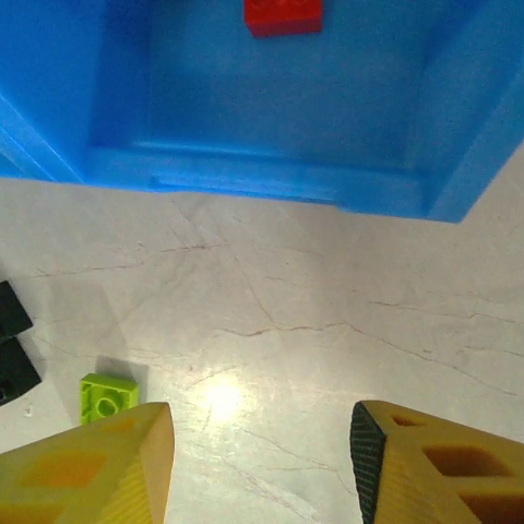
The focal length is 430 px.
Robot, how far are your fingertips from the red lego at (266, 16)? Tell me briefly.
The fingertips are 16.6 cm from the red lego at (266, 16).
how far sideways is the lime-green lego at (106, 395) from the tool tip
Tell me briefly.
It comes to 8.7 cm left.
Measured only along the gripper's pointing direction, how far away from the fingertips is the lime-green lego at (106, 395)? Tell me briefly.
11.6 cm ahead.
